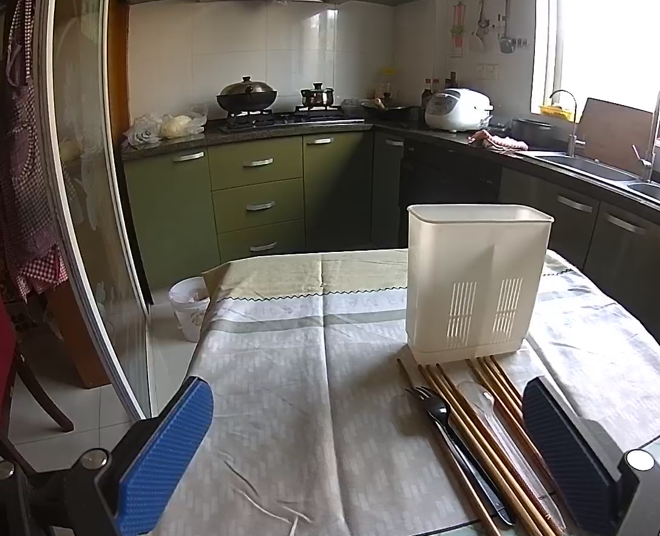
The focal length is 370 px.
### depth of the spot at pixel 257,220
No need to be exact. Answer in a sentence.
Seen from the camera, the spot at pixel 257,220 lies at a depth of 6 feet.

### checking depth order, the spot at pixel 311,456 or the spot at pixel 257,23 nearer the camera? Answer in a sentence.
In the comparison between the spot at pixel 311,456 and the spot at pixel 257,23, the closer to the camera is the spot at pixel 311,456.

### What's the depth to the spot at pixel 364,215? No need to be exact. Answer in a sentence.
Relative to the camera, the spot at pixel 364,215 sits at a depth of 7 feet.

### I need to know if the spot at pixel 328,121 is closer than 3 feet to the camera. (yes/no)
no

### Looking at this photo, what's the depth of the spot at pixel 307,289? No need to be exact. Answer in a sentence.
The spot at pixel 307,289 has a depth from the camera of 2 feet.

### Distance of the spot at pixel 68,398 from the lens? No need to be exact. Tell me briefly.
The depth of the spot at pixel 68,398 is 4 feet.

